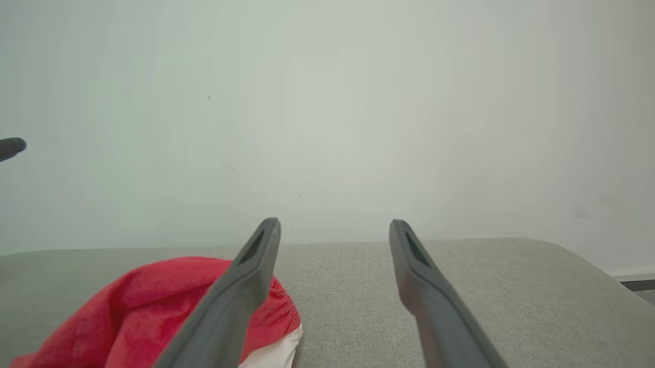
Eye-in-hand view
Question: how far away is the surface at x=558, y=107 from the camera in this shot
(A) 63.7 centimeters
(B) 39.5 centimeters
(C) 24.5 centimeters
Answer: A

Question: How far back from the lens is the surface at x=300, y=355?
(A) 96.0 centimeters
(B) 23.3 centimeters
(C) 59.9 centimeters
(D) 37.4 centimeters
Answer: B

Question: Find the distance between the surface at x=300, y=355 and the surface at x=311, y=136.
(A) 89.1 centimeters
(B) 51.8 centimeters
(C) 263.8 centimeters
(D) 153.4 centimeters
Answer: B

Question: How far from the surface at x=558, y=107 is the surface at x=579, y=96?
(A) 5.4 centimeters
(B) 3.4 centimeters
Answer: A

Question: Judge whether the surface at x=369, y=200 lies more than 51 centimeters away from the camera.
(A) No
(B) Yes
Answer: B

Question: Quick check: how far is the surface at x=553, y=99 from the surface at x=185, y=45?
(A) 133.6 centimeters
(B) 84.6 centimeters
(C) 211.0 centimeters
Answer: B

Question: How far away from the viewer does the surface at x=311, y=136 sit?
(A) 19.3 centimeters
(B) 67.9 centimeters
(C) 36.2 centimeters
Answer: B

